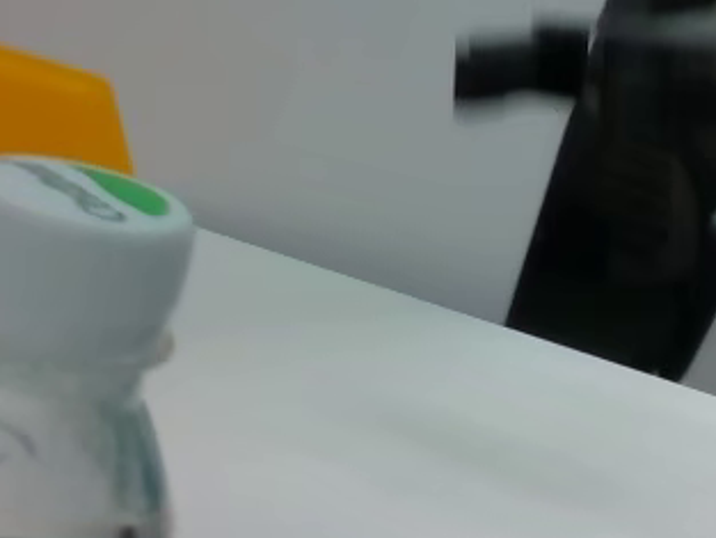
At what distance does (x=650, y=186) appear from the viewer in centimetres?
203.1

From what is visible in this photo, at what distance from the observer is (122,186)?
18.5 cm

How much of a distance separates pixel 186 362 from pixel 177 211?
45.6 cm

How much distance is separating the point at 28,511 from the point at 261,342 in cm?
51.0

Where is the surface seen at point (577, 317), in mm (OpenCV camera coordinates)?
(317, 69, 2044)

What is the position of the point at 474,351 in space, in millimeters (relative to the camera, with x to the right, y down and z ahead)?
(63, 45, 765)

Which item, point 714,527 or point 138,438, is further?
point 714,527

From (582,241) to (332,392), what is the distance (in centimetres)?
144.4

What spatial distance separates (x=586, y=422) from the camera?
705 millimetres

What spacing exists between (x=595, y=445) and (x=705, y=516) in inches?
2.62

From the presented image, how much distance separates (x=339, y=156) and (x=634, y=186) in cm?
125.0

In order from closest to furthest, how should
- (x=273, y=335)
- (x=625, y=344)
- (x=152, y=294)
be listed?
1. (x=152, y=294)
2. (x=273, y=335)
3. (x=625, y=344)

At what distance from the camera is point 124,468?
18.3cm

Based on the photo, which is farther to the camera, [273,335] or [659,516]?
[273,335]

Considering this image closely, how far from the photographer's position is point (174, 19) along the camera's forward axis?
2.776ft

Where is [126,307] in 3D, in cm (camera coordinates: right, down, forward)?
(-2.8, 0.5, 17.1)

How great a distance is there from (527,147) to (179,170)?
0.216 meters

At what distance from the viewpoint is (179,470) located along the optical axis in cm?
52.7

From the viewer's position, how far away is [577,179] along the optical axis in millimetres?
2049

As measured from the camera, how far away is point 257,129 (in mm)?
858

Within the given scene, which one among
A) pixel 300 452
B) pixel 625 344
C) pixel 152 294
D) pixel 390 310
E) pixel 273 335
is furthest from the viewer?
pixel 625 344

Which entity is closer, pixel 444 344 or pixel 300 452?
pixel 300 452

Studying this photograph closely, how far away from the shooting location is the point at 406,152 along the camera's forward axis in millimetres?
853
